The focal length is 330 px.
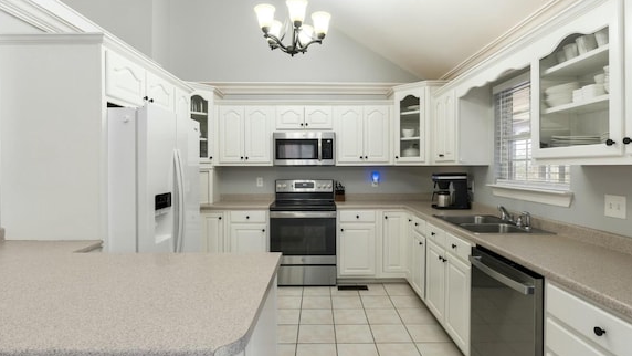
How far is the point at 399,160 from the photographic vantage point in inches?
147

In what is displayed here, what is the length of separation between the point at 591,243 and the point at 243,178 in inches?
134

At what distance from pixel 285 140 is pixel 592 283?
3069 mm

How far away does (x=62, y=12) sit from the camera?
2035mm

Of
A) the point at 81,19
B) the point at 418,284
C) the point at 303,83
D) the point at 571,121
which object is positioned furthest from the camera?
the point at 303,83

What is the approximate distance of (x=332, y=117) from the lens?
3.85 meters

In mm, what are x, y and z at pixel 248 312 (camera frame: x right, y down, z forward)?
(-181, 358, 884)

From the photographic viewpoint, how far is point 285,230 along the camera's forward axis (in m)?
3.62

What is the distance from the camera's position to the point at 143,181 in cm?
186

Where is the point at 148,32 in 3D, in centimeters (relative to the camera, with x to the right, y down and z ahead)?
(-184, -160, 360)

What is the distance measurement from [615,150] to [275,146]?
3014mm

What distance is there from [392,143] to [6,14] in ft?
10.8

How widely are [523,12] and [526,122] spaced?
2.67 feet

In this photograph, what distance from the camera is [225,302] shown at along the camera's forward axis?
0.95 metres

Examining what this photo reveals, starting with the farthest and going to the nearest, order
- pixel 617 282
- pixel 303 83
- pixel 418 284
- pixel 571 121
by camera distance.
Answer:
pixel 303 83 > pixel 418 284 > pixel 571 121 > pixel 617 282

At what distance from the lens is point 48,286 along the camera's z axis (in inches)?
41.8

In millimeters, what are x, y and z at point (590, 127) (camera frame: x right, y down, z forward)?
(1302, -238, 1531)

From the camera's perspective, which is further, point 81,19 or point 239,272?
point 81,19

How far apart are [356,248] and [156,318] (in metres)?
2.97

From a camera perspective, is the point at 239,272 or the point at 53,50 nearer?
the point at 239,272

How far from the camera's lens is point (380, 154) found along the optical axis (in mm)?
3850

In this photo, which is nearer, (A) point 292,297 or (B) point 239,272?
(B) point 239,272

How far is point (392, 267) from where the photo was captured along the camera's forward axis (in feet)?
11.9
